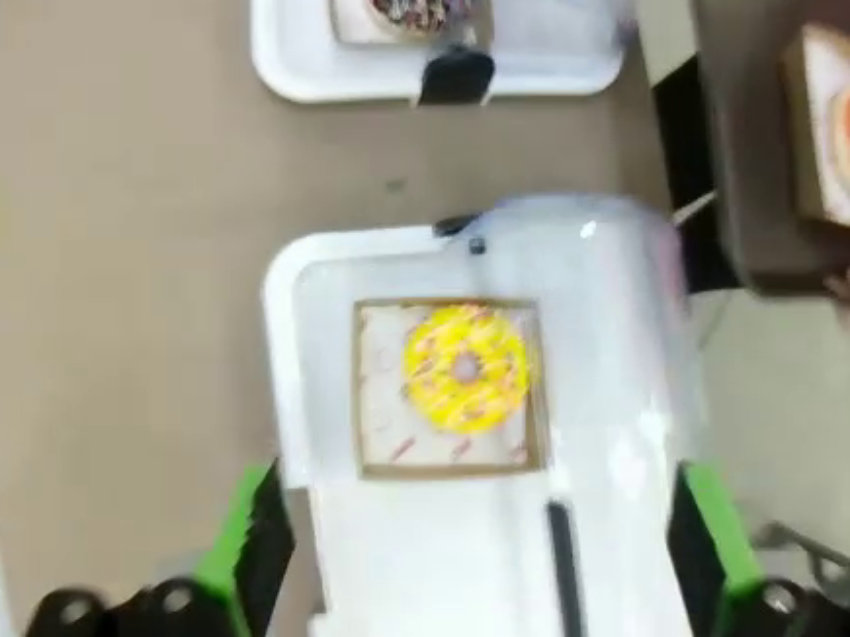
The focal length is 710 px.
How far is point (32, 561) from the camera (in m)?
0.448
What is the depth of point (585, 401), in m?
0.554
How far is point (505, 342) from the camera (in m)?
0.510
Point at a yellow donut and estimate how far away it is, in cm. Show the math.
Location: (466, 358)
Edge pixels: (466, 305), (466, 432)
Size in pixels = 432 − 305 = 127 px
Physical size ≈ 9.2 cm
Distance from the camera = focal length × physical size ÷ size in pixels = 710 × 9.2 ÷ 127 = 51.4 cm
